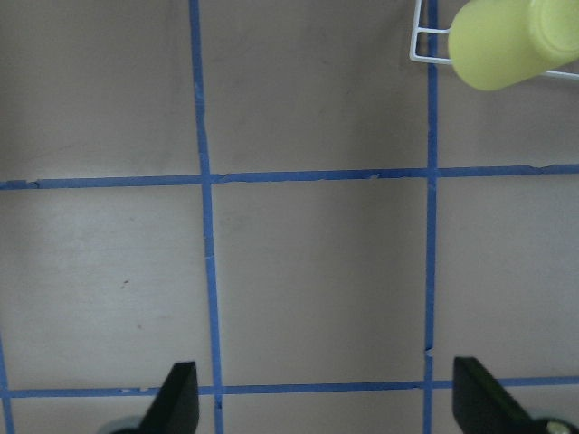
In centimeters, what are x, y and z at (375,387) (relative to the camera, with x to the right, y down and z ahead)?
(9.6, 19.3, 47.6)

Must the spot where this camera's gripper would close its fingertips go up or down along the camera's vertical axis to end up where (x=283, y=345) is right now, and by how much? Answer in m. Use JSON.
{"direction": "down", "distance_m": 0.086}

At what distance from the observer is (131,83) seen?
1.410 ft

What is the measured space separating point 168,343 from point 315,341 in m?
0.163

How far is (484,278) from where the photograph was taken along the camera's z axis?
0.457m

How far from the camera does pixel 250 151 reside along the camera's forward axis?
0.439m

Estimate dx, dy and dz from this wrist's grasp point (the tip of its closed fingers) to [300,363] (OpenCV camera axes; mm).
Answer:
(-1, 106, 312)

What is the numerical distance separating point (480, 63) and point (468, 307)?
26.4 cm

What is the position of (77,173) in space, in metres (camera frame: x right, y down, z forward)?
(-0.225, -0.046, 0.443)

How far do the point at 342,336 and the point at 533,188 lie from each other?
25.8cm

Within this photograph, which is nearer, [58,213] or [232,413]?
[58,213]

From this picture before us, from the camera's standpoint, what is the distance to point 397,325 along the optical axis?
0.465 metres

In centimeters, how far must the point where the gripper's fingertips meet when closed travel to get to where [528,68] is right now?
26.1

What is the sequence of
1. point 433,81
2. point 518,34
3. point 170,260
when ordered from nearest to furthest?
point 518,34 → point 433,81 → point 170,260

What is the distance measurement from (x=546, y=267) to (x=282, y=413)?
33.5cm

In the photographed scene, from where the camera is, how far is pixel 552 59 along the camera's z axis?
27.6 cm

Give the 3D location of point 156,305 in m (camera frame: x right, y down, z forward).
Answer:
(-0.148, 0.097, 0.464)

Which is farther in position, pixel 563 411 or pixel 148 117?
pixel 563 411

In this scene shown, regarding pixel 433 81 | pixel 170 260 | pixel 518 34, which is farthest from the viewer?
pixel 170 260

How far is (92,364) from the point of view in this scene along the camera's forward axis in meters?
0.474

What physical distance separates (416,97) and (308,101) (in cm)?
11.0

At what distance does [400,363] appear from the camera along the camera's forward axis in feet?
1.548

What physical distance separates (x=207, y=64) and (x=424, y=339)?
0.375 meters

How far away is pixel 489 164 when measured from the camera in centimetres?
43.9

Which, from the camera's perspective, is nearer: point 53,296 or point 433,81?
point 433,81

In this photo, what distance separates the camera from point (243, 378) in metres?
0.475

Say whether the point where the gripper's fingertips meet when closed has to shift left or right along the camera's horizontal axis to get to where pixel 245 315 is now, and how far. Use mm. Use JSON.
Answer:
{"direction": "left", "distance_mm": 62}
